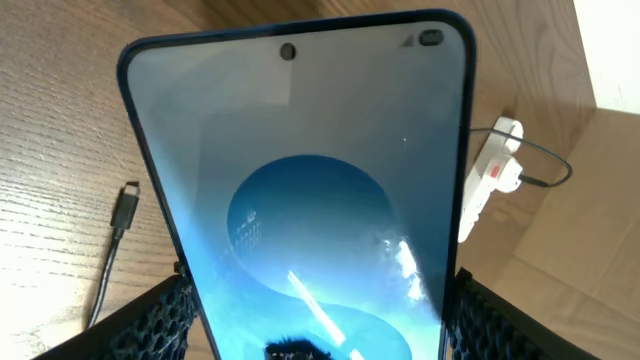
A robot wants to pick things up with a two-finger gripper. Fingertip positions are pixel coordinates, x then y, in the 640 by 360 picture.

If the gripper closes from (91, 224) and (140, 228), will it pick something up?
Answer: Yes

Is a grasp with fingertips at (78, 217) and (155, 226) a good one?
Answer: Yes

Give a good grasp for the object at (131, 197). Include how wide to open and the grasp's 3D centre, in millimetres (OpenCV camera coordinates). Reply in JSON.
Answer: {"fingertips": [[89, 222], [142, 229]], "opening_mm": 33, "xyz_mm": [-140, 31, 221]}

